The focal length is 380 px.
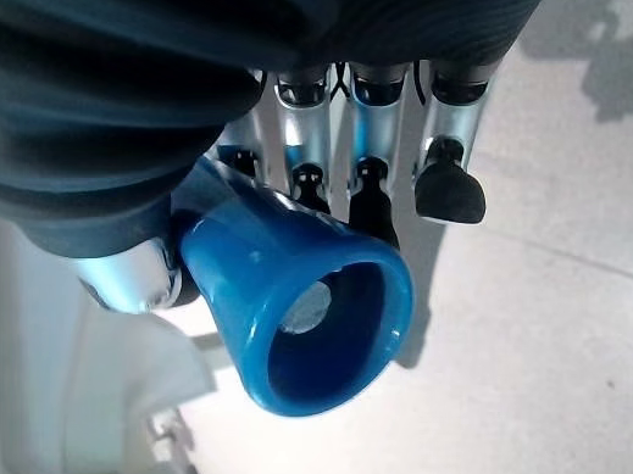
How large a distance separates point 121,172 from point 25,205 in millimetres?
17

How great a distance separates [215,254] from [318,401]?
4.0cm

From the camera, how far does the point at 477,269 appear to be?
533mm

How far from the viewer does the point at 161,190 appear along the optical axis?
0.075 m

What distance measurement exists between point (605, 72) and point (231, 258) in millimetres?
501

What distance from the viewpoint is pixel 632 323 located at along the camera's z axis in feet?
1.316

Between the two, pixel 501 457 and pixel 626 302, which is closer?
pixel 626 302

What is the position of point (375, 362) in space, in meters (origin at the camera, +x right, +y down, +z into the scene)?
(0.014, 0.029, 0.087)

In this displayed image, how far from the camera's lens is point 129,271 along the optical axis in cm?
8.8

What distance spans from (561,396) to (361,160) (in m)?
0.472

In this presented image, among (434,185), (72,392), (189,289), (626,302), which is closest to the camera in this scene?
(189,289)

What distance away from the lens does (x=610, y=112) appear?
41.2cm

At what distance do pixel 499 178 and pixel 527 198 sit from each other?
4.4 cm

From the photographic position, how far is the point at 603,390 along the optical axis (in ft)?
1.391

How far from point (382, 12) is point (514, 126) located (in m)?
0.485

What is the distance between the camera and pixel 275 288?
0.072 m

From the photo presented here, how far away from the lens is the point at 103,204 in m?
0.069

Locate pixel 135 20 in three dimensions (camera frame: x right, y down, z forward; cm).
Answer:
(-2.3, -2.7, 5.0)

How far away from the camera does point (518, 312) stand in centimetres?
49.3

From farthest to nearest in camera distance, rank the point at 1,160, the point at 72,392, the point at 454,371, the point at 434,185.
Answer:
1. the point at 454,371
2. the point at 72,392
3. the point at 434,185
4. the point at 1,160

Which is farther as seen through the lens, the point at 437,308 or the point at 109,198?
the point at 437,308

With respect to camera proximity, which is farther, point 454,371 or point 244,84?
point 454,371

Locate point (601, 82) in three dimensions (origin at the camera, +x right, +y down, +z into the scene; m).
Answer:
(0.306, -0.166, 0.417)
